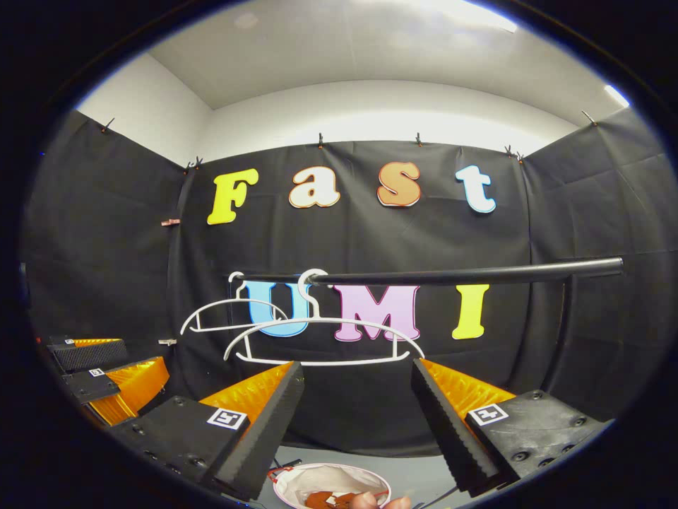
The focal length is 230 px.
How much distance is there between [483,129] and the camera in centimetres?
116.8

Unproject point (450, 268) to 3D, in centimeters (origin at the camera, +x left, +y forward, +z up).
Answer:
(-48.6, 89.8, -7.0)

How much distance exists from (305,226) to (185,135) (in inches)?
52.33

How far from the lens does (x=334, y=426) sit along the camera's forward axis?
0.86 meters

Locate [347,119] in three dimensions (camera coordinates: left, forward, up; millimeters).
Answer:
(-42, 1260, 1017)

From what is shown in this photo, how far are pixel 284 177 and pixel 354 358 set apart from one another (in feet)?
3.33

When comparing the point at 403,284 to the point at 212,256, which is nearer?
the point at 403,284

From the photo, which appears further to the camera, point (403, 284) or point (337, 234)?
point (337, 234)

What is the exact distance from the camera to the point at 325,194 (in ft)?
3.30

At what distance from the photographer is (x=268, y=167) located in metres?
1.06

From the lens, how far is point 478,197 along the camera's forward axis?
3.076 ft

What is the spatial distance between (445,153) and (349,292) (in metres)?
0.97

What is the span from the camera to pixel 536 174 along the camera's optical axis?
85.9cm

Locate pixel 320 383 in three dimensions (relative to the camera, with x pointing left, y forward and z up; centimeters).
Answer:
(9.8, 89.6, -67.9)

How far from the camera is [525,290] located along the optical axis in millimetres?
837

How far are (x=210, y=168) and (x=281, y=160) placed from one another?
456mm

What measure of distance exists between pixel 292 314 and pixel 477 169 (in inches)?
49.52

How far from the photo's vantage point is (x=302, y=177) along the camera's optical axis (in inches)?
40.80

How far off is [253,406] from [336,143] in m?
1.24

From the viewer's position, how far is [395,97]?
1.31m
